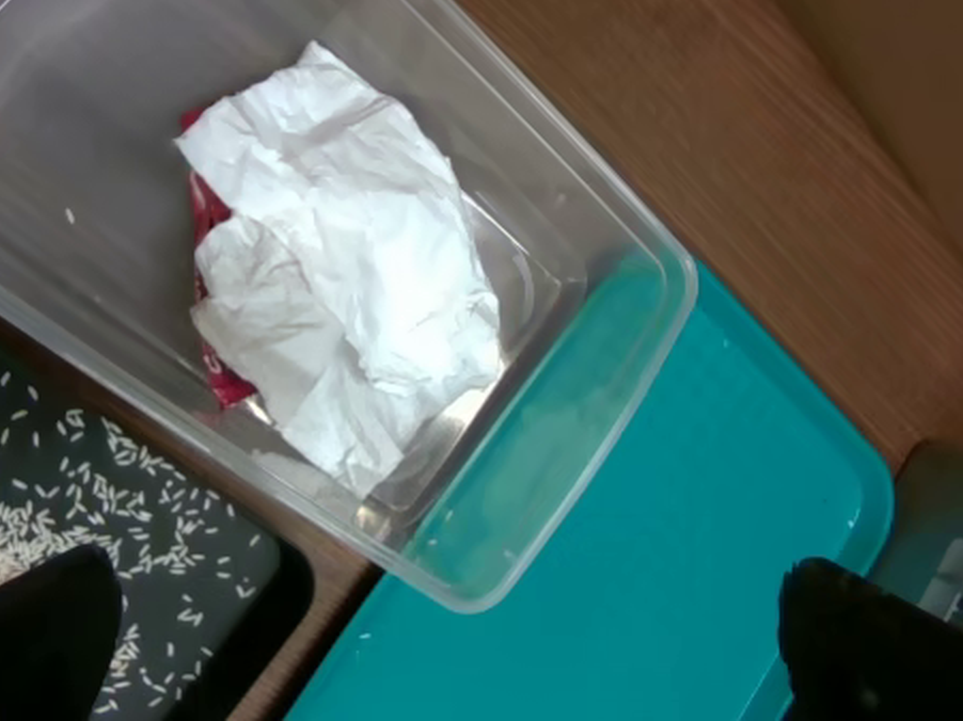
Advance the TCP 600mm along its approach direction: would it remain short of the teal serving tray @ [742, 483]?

no

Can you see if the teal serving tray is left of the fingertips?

no

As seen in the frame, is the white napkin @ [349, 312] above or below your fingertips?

above

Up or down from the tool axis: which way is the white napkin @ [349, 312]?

down

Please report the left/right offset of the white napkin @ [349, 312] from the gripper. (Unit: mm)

left by 46

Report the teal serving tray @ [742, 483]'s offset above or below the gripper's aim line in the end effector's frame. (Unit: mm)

down by 215

